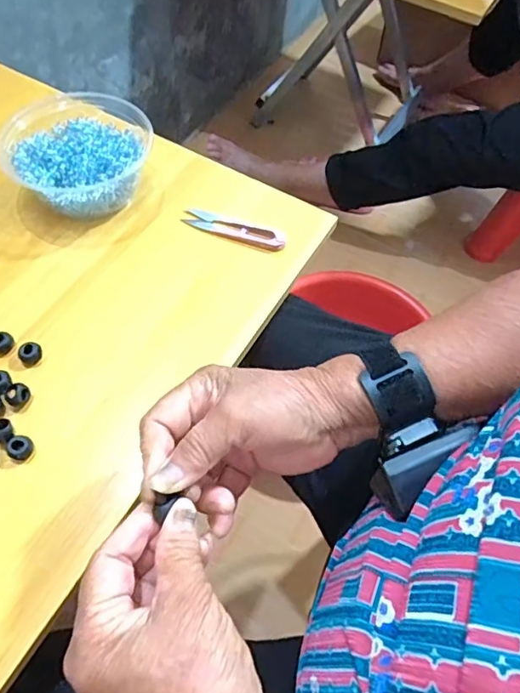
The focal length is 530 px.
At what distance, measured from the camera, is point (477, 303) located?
0.31 m

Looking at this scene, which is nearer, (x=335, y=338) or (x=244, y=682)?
(x=244, y=682)

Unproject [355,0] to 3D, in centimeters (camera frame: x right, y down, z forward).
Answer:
(17.3, -62.9, 93.5)

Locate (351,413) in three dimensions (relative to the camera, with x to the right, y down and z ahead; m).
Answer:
(0.053, 0.038, 0.302)

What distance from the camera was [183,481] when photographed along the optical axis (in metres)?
0.29

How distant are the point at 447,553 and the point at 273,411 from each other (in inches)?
4.28

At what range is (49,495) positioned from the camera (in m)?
0.38

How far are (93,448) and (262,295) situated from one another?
195 millimetres

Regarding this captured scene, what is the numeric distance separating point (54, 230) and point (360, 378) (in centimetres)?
33.8

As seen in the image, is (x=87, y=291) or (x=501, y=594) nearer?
(x=501, y=594)

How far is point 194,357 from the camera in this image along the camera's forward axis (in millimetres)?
463

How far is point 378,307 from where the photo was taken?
0.96 m

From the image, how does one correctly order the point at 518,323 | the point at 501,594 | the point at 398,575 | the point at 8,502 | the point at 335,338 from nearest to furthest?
1. the point at 501,594
2. the point at 398,575
3. the point at 518,323
4. the point at 8,502
5. the point at 335,338

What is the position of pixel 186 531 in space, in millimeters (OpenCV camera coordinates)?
(-38, 97, 281)

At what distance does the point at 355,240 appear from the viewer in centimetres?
116.4

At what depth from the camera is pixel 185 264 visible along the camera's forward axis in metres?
0.50

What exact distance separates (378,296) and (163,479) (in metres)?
0.75

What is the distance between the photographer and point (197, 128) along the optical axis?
1.22 meters

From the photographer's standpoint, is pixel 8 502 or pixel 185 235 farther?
pixel 185 235

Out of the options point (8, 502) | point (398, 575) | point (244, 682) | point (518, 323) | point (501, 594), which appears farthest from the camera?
point (8, 502)

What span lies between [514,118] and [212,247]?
626 mm

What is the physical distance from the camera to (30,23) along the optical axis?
751mm

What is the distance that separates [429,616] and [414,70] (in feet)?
4.75
